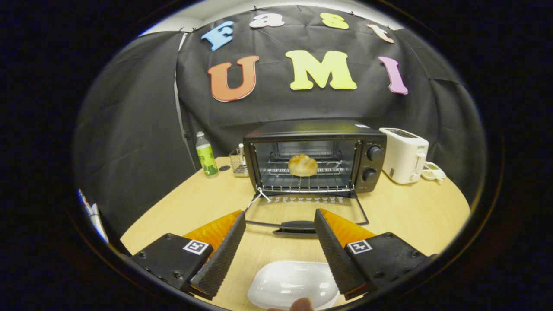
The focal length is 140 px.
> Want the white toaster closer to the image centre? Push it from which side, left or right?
Right.
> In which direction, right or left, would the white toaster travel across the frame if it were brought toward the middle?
Left.
